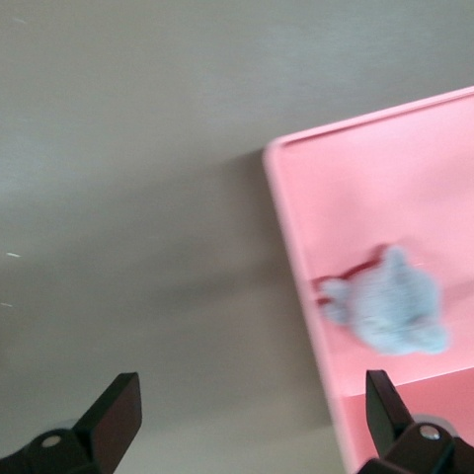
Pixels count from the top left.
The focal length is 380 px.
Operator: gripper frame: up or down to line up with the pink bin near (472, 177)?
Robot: Up.
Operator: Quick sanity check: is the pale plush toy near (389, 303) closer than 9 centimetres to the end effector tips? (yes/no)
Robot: No.
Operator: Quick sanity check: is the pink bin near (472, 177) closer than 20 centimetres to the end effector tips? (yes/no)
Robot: No.
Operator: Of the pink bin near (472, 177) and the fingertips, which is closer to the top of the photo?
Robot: The pink bin near (472, 177).
